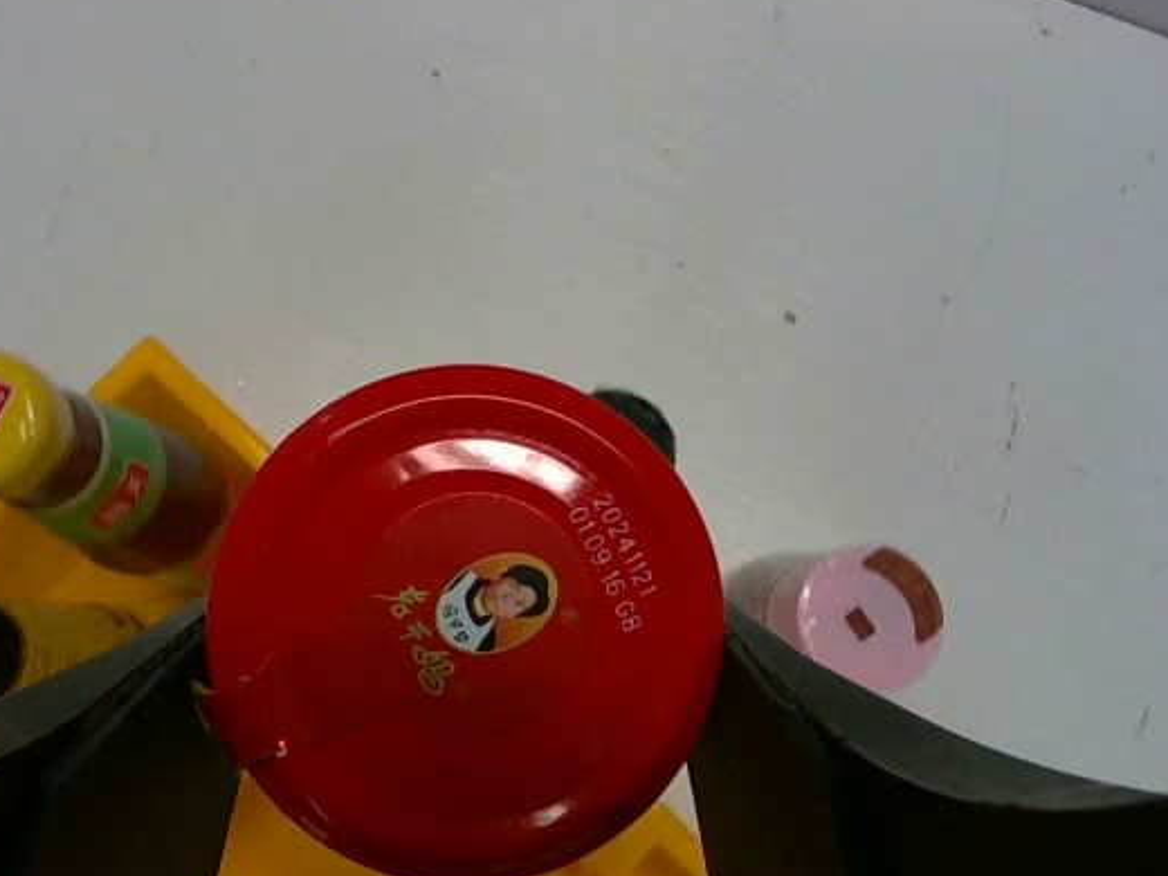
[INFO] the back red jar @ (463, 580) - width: 64 mm
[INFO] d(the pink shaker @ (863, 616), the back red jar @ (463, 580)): 204 mm
